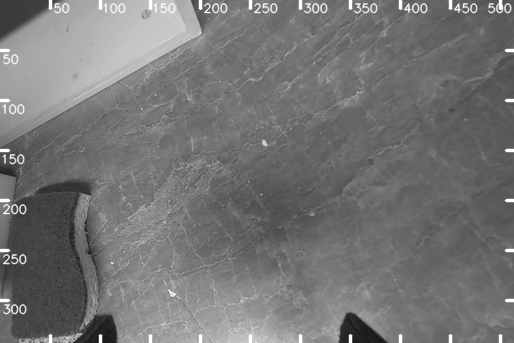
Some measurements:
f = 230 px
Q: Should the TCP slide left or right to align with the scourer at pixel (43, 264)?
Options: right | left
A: left
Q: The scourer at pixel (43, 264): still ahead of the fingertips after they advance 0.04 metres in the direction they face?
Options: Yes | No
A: Yes
